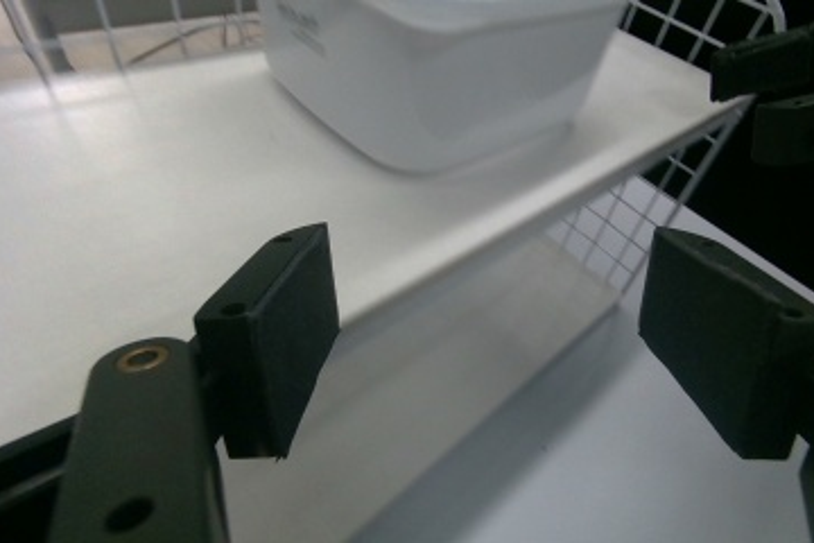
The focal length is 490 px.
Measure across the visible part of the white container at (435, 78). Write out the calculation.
True span ≈ 12.5 cm
Opposite edges: (286, 85), (589, 85)
Apparent span = 589 - 286 = 303 px
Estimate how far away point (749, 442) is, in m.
0.080
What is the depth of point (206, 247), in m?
0.137
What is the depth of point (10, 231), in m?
0.131
